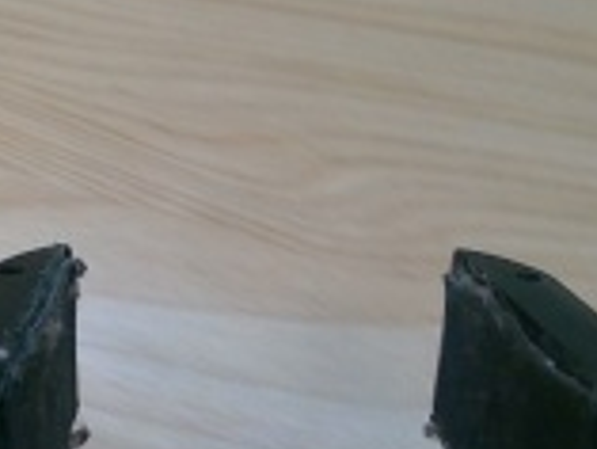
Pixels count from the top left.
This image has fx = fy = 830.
I'd like the distance from the camera to point (481,211).
A: 4cm
B: 17cm
C: 10cm
D: 6cm
B
What's the distance from my viewpoint to point (298,390)?
A: 14cm
B: 8cm
C: 5cm
A
camera to point (366,142) longer than camera to point (591,344)?
A: Yes
B: No
A
